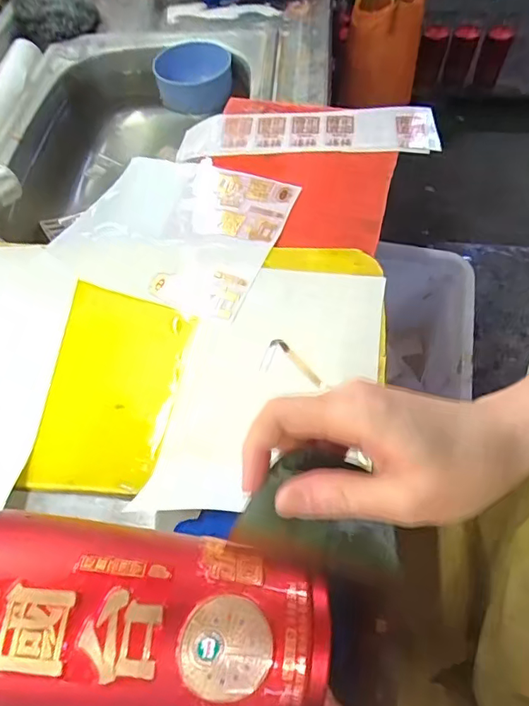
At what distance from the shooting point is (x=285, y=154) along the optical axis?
551 mm

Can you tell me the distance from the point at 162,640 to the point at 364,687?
13.8 cm

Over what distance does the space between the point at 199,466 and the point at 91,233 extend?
26.9 cm

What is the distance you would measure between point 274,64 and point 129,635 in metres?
0.70

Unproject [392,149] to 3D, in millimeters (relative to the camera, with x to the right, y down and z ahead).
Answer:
(146, -231, 550)

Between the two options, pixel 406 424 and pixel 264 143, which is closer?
pixel 406 424

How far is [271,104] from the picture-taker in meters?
0.60

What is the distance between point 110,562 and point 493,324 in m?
1.15

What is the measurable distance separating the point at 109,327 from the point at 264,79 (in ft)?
1.41

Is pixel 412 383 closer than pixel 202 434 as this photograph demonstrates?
No

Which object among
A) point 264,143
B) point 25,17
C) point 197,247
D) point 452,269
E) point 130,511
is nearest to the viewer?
point 130,511

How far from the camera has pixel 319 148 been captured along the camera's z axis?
21.75 inches

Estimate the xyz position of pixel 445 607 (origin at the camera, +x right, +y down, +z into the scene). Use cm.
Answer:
(13.7, 19.3, 36.6)

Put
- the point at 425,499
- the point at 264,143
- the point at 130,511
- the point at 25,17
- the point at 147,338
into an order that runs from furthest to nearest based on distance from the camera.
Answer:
the point at 25,17, the point at 264,143, the point at 147,338, the point at 130,511, the point at 425,499

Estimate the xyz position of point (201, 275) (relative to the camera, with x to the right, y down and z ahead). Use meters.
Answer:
(-0.060, -0.074, 0.457)

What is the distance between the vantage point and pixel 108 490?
358mm

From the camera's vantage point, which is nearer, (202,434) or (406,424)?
(406,424)

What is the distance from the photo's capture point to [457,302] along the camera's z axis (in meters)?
1.12

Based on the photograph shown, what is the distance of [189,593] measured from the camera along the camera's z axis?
0.21 m

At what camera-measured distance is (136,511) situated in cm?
35.0

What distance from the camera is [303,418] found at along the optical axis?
9.29 inches

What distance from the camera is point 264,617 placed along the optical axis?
209 mm

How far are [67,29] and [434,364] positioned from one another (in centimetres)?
98.5
